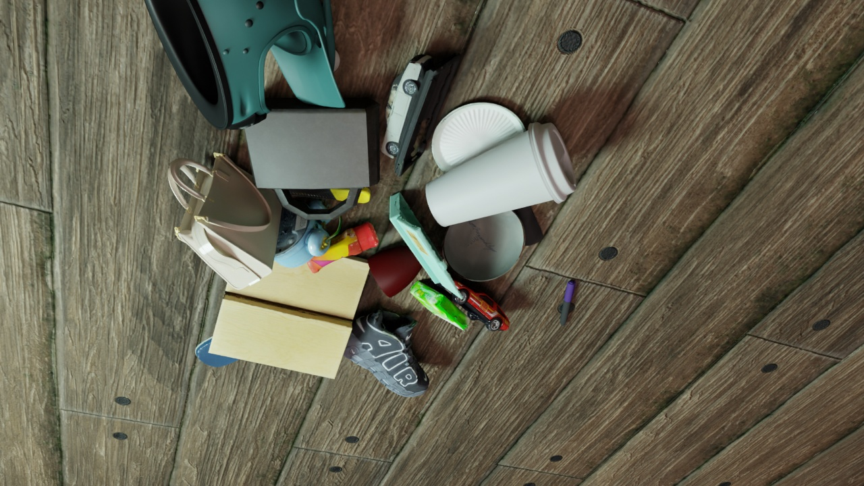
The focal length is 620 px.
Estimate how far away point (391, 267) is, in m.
1.131
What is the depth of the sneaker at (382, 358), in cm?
131.4
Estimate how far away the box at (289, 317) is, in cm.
118.5
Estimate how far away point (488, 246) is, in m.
1.090
